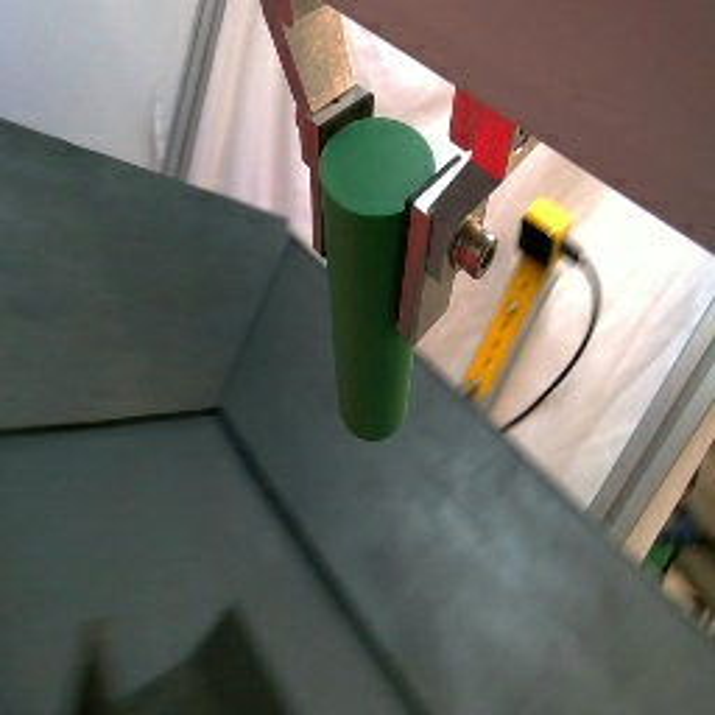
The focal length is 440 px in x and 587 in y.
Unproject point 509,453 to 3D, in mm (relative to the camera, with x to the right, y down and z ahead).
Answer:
(163, 71, 443)

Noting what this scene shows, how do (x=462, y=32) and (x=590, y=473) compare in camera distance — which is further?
(x=590, y=473)

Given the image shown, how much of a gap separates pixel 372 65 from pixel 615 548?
1.909 feet

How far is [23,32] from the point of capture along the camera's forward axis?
74.6 centimetres

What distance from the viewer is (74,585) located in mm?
304

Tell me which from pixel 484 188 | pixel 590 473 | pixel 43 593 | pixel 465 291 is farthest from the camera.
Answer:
pixel 465 291

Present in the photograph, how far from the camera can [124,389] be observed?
435 millimetres

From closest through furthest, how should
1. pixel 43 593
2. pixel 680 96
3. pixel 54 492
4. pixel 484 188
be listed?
pixel 680 96 → pixel 484 188 → pixel 43 593 → pixel 54 492

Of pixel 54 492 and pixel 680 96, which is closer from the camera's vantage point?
pixel 680 96

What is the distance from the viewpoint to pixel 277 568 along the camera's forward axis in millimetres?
403

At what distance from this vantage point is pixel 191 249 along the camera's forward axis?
0.509 meters

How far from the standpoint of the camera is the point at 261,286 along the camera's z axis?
58.7 cm

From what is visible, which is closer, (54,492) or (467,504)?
(54,492)

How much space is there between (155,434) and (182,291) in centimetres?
12.5

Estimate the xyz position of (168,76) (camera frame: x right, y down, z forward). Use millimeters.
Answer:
(-387, -457, 930)

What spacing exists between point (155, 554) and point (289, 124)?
63.8cm

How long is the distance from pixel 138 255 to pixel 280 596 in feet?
0.979

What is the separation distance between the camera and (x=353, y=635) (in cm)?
38.9

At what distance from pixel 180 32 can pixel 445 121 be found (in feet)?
2.077

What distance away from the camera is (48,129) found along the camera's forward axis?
0.818 metres

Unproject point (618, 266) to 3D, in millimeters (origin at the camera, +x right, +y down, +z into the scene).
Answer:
(294, -77, 474)

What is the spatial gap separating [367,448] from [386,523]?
6.6cm

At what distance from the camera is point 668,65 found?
0.172ft
